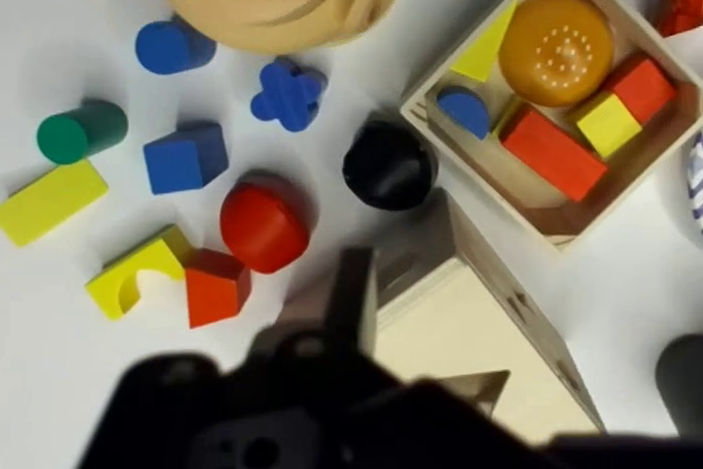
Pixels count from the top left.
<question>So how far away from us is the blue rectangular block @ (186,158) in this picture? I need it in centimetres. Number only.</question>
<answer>41.9</answer>
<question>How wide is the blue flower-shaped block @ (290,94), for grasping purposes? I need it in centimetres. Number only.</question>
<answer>3.6</answer>
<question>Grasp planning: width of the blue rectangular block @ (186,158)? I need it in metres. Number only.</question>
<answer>0.037</answer>
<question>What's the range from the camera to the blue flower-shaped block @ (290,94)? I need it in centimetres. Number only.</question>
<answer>43.3</answer>
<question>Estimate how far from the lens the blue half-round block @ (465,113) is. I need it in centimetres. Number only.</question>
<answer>44.2</answer>
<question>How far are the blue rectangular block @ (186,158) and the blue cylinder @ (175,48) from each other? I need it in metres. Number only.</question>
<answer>0.062</answer>
